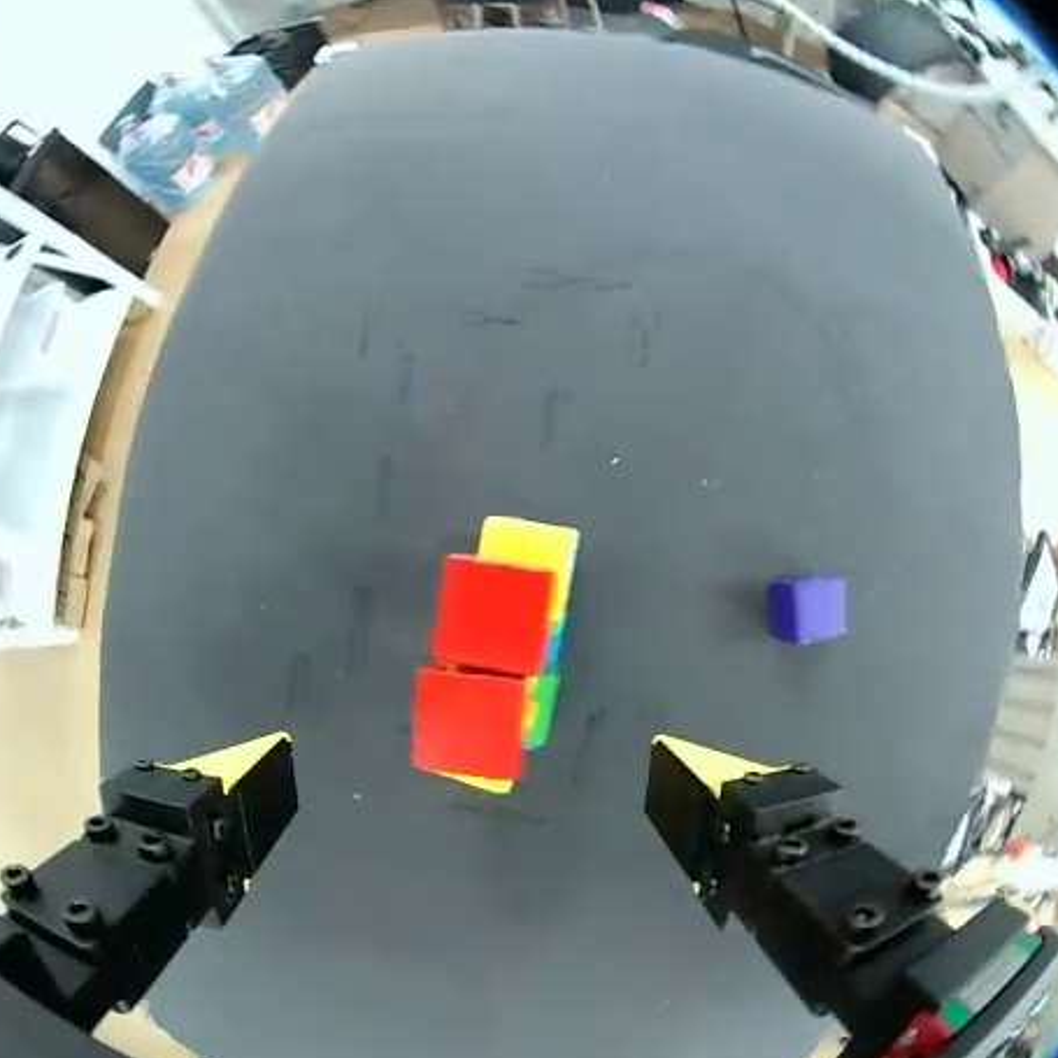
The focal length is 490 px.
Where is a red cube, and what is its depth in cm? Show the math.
Pixel: (489, 605)
Edge pixels: (438, 607), (548, 625)
Apparent size = sqrt((548 - 438)**2 + (625 - 607)**2) = 111 px
Real size ~ 3.0 cm
Distance from the camera = focal length * real size / apparent size = 490 * 3.0 / 111 = 13.2 cm
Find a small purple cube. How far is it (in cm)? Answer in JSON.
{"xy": [805, 605], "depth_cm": 19.3}
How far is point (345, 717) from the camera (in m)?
0.260
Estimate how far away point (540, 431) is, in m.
0.248
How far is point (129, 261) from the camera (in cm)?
107.0
